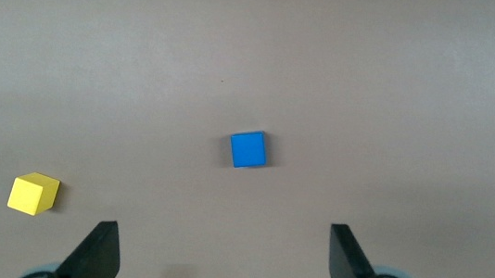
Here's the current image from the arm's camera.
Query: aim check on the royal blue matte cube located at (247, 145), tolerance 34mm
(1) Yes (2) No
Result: (2)
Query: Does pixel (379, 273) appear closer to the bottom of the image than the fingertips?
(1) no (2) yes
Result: (2)
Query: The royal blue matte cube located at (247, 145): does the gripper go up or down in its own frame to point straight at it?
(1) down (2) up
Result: (1)
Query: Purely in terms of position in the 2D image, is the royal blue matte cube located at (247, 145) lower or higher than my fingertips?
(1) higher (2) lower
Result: (1)
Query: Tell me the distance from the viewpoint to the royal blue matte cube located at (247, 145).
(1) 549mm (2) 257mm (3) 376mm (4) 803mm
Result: (1)
